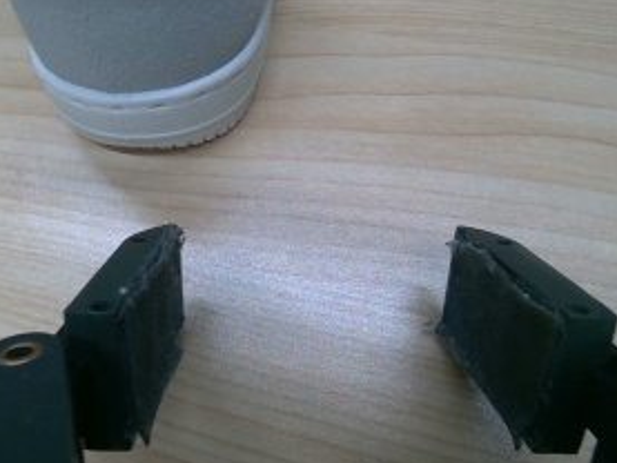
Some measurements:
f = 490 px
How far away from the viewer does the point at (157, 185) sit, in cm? approximately 12.4 cm
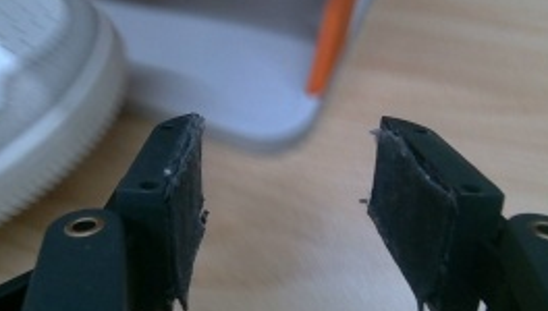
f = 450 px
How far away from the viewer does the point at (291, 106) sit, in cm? approximately 19.7 cm
